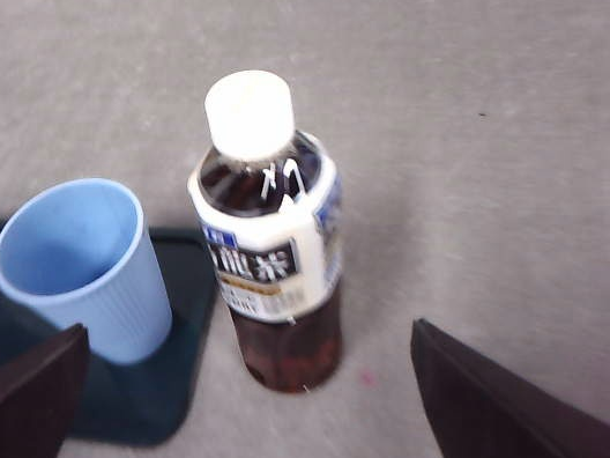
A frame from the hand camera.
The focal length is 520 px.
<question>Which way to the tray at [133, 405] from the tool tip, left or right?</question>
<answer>Left!</answer>
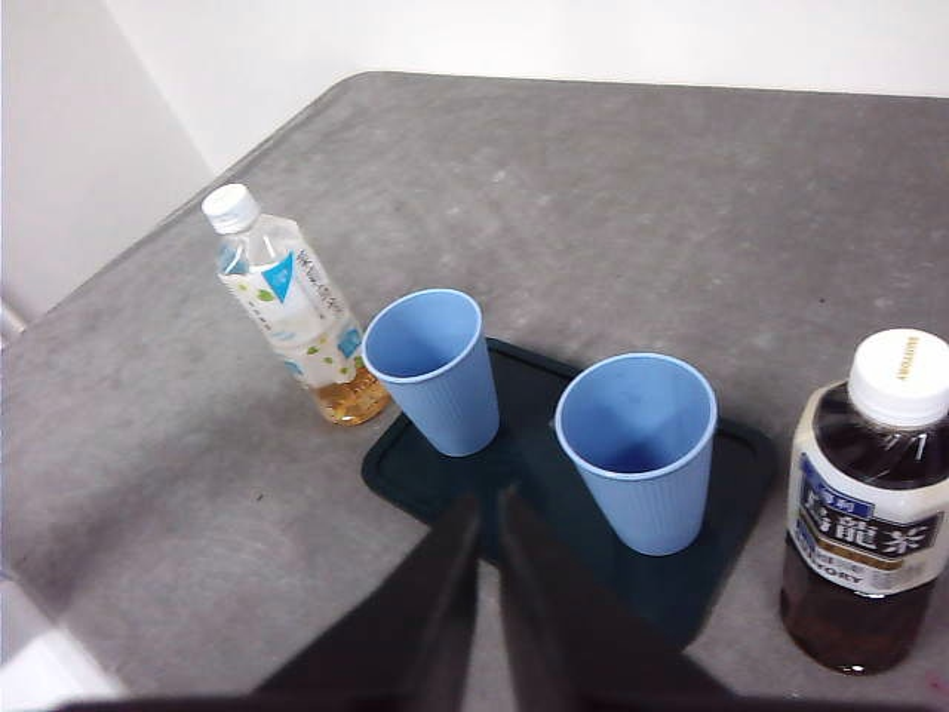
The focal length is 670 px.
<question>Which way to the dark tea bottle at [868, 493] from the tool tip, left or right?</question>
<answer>Right!</answer>
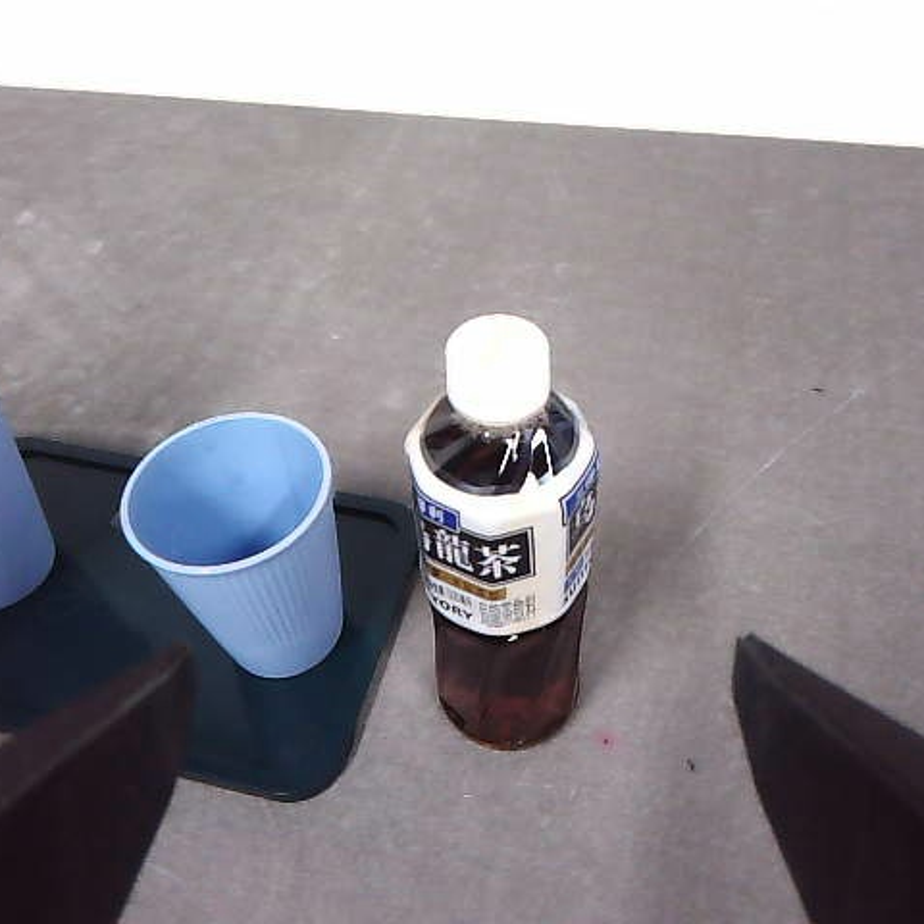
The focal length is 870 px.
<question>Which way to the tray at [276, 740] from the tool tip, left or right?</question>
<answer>Left!</answer>
